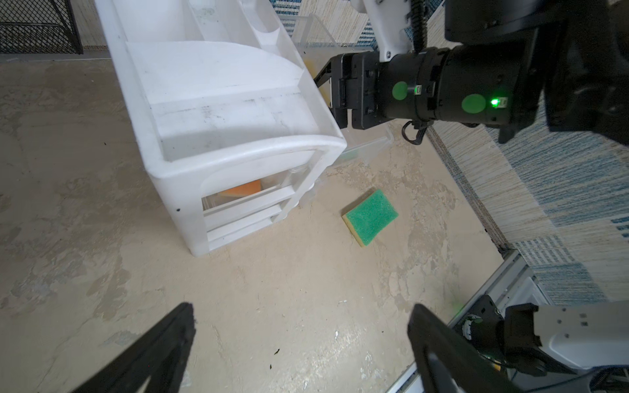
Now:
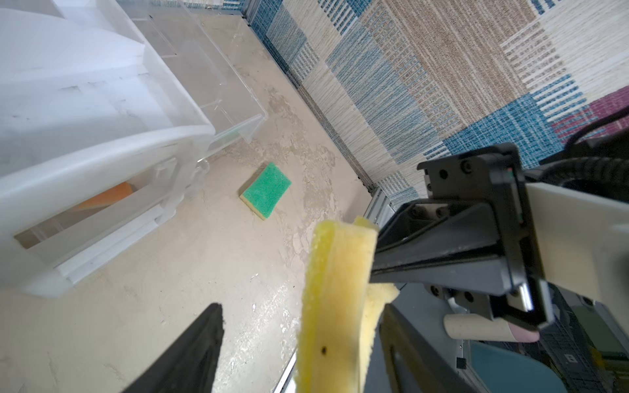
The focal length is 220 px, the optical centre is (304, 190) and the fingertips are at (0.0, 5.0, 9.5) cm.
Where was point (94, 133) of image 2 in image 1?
[260, 133]
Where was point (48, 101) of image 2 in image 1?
[236, 108]
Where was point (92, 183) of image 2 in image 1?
[253, 170]
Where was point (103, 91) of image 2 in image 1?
[269, 104]
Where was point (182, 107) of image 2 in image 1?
[322, 122]
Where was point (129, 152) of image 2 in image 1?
[284, 148]
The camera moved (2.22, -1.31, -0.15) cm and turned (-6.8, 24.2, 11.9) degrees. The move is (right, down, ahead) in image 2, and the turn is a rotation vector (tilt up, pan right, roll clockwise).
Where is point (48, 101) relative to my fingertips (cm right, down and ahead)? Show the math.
In image 1: (236, 108)
Lens distortion: small, but non-square pixels can throw off triangulation
Estimated depth: about 15.8 cm
Right of the camera: about -18.4 cm
Down from the camera: about -6.1 cm
From the fingertips = (right, down, depth) - fingertips = (-18.4, -6.1, 15.8) - (0.0, 5.0, 9.5) = (-18.4, -11.1, 6.3) cm
Between the fingers? no
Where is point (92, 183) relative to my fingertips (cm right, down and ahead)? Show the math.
In image 1: (253, 170)
Lens distortion: small
With the camera's turn undone = (253, 170) rotated by (6.8, -24.2, -11.9) degrees = (128, 160)
Shift in x = 128 - 92 = 36 px
Pixels from centre = 128 - 304 = -176 px
Depth = (focal length * move right - pixels from centre * move ahead) / shift = (220 * 2.22 - (-176) * (-0.15)) / 36 = (488.4 - 26.4) / 36 = 462 / 36 = 12.8 cm
Right of the camera = (x - centre x) * depth / focal length = (92 - 304) * 12.8 / 220 = -12.3 cm
Down from the camera = (y - centre y) * depth / focal length = (183 - 190) * 12.8 / 220 = -0.4 cm
From the fingertips = (right, down, depth) - fingertips = (-12.3, -0.4, 12.8) - (0.0, 5.0, 9.5) = (-12.3, -5.4, 3.3) cm
Between the fingers? no
